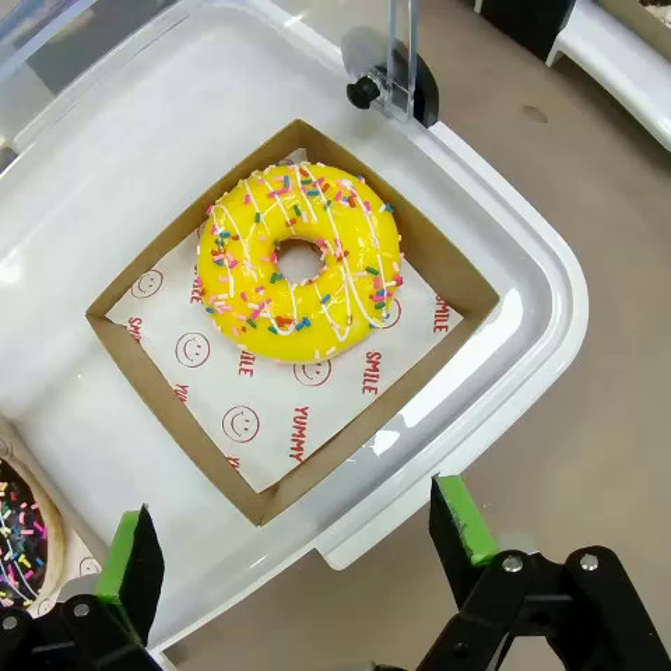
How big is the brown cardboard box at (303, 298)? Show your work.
Real span ≈ 15.2 cm
Edges: (167, 428), (406, 201)
Span in the image = √((406 - 167)² + (428 - 201)²) = 330 px
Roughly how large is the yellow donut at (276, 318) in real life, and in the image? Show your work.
Real span ≈ 8.8 cm
Edges: (200, 275), (399, 249)
Span in the image = √((399 - 200)² + (275 - 249)²) = 201 px
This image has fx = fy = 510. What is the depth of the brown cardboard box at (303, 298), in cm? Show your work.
Distance from the camera = focal length × real span / span in the image = 510 × 15.2 / 330 = 23.5 cm
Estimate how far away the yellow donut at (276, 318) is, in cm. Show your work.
Distance from the camera = focal length × real span / span in the image = 510 × 8.8 / 201 = 22.3 cm
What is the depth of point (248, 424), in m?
0.243
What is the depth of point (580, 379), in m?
0.223
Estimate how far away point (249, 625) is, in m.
0.233
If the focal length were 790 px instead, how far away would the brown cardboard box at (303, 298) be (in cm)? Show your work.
Distance from the camera = focal length × real span / span in the image = 790 × 15.2 / 330 = 36.4 cm
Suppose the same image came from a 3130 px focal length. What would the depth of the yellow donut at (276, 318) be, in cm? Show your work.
Distance from the camera = focal length × real span / span in the image = 3130 × 8.8 / 201 = 137.0 cm
